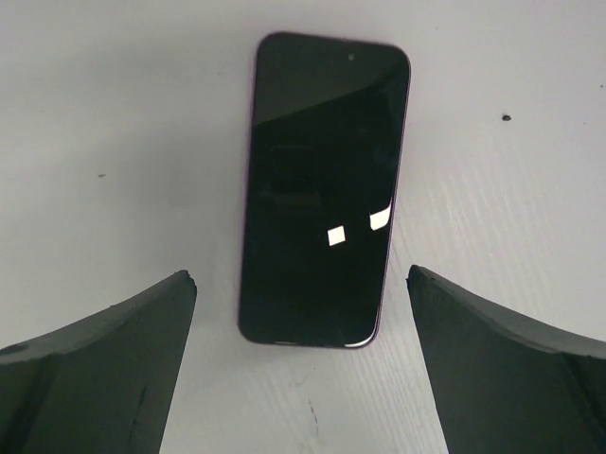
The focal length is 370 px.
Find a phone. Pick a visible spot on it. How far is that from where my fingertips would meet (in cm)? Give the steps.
Where the fingertips would meet: pixel (300, 275), depth: about 14.9 cm
Phone: pixel (329, 103), depth: about 16.8 cm
Ahead = object depth - fingertip depth = 16.8 - 14.9 = 1.9 cm
Right of the fingertips: about 1.3 cm
Down from the fingertips: about -7.6 cm
Straight-line distance = sqrt(ahead^2 + right^2 + down^2) = sqrt(1.9^2 + 1.3^2 + (-7.6)^2) = 7.9 cm
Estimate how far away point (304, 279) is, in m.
0.181
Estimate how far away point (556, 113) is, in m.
0.184
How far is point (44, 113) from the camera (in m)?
0.167
